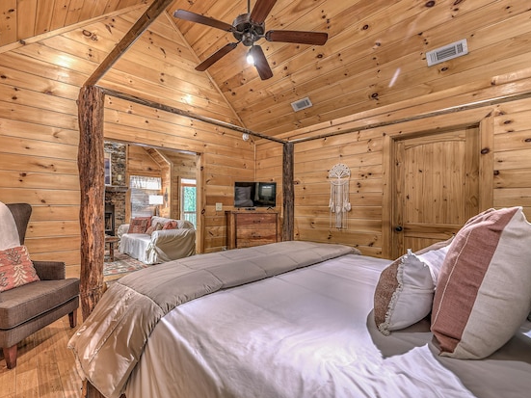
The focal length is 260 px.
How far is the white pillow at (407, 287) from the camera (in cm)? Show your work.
Edge pixels: (405, 253), (404, 328)
True span ≈ 27.0 cm
Apparent span = √((405 - 404)² + (328 - 253)²) = 75 px
Depth = focal length · true span / apparent span = 260 · 27.0 / 75 = 93.6 cm
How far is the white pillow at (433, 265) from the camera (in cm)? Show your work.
Edge pixels: (417, 255), (435, 286)
True span ≈ 15.2 cm
Apparent span = √((435 - 417)² + (286 - 255)²) = 36 px
Depth = focal length · true span / apparent span = 260 · 15.2 / 36 = 109.8 cm
